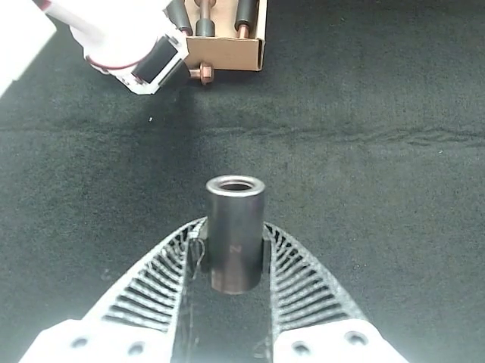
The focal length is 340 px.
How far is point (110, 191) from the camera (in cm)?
28.7
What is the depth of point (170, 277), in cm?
9.9
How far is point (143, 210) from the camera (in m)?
0.279
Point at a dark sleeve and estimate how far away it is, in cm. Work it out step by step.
Position in the image: (235, 216)
Opposite edges: (232, 293), (235, 175)
Apparent size = sqrt((235 - 232)**2 + (293 - 175)**2) = 118 px
Actual size ~ 4.2 cm
Distance = focal length * actual size / apparent size = 340 * 4.2 / 118 = 12.1 cm
